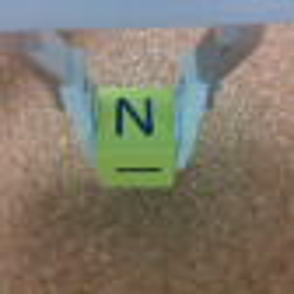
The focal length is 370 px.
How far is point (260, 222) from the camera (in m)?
0.20
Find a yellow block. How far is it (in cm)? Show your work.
Position in the image: (134, 141)
Endpoints: (96, 136), (173, 136)
Span in the image = 173 - 96 = 77 px
Actual span ≈ 3.5 cm
Distance = focal length · actual span / span in the image = 370 · 3.5 / 77 = 16.8 cm
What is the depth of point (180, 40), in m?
0.27
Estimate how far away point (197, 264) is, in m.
0.19
